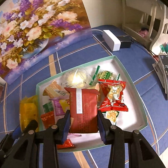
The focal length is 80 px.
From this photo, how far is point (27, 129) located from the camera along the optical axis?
9.8 cm

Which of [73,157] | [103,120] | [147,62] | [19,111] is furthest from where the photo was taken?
[19,111]

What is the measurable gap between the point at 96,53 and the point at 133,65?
14.6cm

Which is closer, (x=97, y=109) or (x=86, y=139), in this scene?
(x=97, y=109)

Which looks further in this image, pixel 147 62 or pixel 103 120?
pixel 147 62

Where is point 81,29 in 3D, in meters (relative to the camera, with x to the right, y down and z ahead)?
(-0.012, -0.252, 0.303)

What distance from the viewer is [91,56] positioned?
0.952 feet

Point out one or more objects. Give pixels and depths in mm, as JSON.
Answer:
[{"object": "matte dark-red packet", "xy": [83, 109], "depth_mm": 106}, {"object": "shallow teal-rimmed box", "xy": [130, 82], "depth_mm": 196}]

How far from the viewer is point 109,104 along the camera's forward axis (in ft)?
0.53

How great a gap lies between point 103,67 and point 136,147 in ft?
0.80

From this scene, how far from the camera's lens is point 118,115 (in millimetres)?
185

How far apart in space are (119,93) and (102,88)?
42 mm

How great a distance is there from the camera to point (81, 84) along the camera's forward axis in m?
0.21

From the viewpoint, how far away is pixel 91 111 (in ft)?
0.35

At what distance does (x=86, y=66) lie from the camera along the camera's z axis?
251 millimetres

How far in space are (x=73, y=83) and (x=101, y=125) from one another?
0.14m

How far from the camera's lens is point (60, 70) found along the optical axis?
0.954 ft

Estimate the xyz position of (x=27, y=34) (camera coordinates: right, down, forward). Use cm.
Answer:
(-24.3, -22.6, 22.6)
